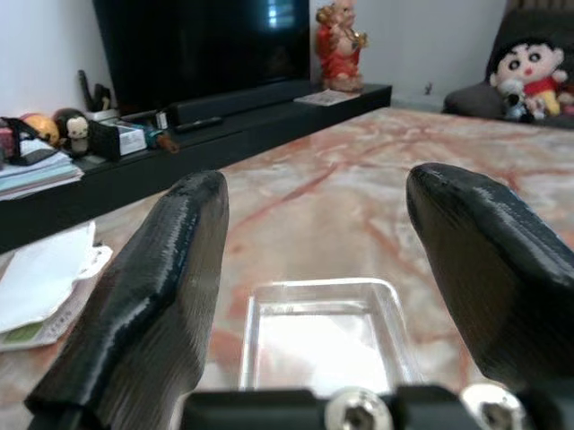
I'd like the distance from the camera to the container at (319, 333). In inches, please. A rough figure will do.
9 inches.
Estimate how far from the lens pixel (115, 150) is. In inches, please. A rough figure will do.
39 inches.
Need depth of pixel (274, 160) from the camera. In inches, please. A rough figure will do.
21 inches.
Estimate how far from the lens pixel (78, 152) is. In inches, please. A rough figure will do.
42 inches.
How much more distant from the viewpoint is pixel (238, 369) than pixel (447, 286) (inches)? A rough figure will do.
5 inches.
